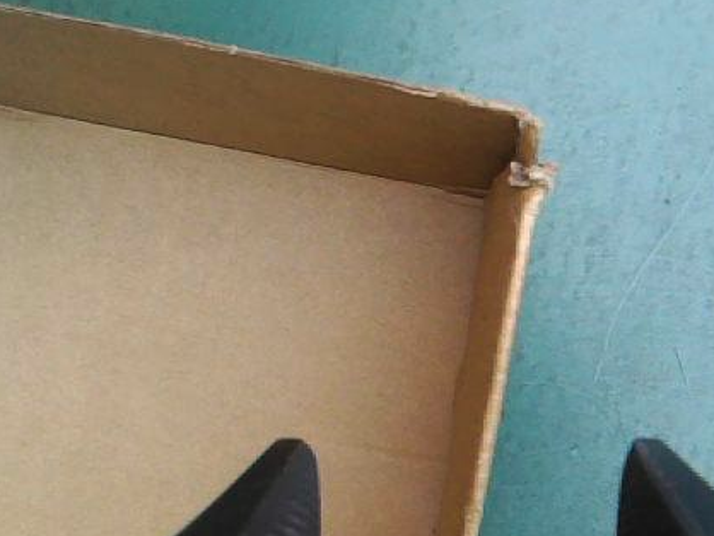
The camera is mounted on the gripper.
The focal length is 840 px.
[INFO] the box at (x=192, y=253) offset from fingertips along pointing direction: 176 mm.
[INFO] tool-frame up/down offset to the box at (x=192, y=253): Down 23 mm.
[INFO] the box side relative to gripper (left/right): Left.
